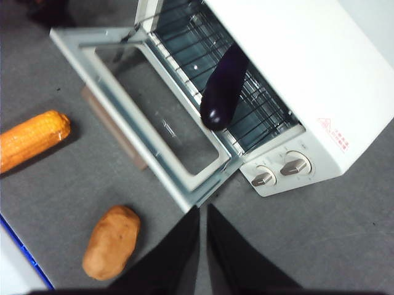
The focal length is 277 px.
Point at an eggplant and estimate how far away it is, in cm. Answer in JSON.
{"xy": [223, 89], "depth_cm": 38.3}
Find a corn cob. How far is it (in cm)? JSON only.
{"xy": [31, 140], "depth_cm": 35.9}
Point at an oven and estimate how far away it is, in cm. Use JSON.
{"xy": [295, 55], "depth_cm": 33.7}
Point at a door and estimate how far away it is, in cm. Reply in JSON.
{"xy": [74, 43], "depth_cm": 34.5}
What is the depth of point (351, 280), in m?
0.51
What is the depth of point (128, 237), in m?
0.36
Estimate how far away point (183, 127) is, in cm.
48.5
